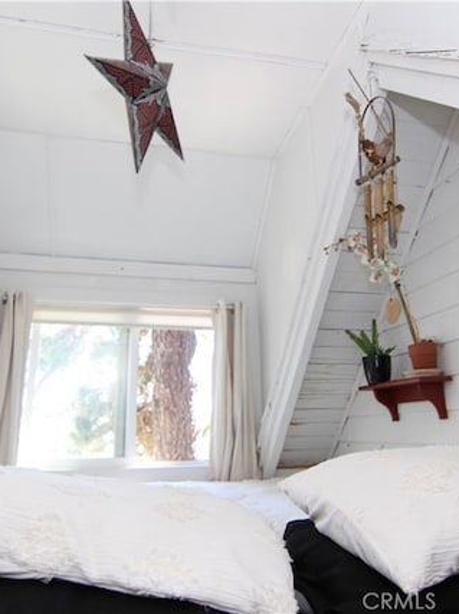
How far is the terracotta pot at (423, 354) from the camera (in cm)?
174.6
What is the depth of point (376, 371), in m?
1.973
